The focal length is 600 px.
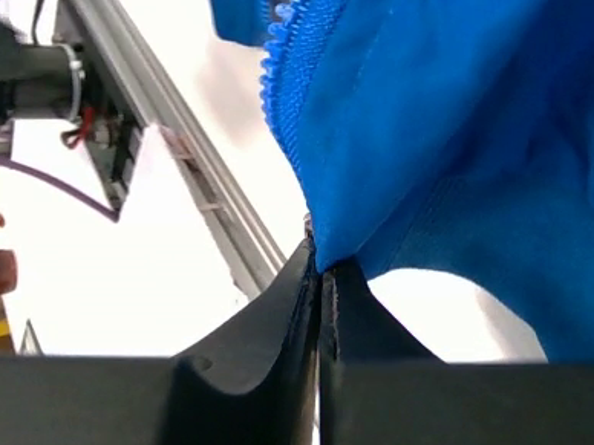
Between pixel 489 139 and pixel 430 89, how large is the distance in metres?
0.058

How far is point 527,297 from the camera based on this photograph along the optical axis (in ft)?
0.531

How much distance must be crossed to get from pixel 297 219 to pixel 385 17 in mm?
183

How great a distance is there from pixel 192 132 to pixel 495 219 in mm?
258

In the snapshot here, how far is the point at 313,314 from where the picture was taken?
98mm

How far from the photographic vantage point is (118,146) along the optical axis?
481 millimetres

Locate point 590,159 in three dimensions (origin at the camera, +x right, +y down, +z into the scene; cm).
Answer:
(7.9, -1.7, 15.3)

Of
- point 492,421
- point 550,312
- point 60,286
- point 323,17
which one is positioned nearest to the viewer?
point 492,421

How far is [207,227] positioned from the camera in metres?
0.363

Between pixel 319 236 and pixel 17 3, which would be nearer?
pixel 319 236

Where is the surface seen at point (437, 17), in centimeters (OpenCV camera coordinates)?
(2.7, -4.0, 11.2)

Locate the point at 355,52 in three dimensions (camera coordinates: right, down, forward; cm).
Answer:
(1.2, -3.4, 11.8)

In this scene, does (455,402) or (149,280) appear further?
(149,280)

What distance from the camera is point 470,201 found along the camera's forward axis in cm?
15.9

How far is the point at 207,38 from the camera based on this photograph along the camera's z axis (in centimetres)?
35.1

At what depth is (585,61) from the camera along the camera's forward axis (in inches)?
5.86

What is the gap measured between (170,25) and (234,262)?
16.4 cm

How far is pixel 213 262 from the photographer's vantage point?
1.181ft

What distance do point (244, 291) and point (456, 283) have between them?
0.153m

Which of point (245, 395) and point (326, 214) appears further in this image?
point (326, 214)

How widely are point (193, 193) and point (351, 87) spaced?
27.3 cm

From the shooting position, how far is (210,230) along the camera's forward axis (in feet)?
1.187

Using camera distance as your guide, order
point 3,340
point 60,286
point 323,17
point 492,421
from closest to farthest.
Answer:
point 492,421, point 323,17, point 60,286, point 3,340
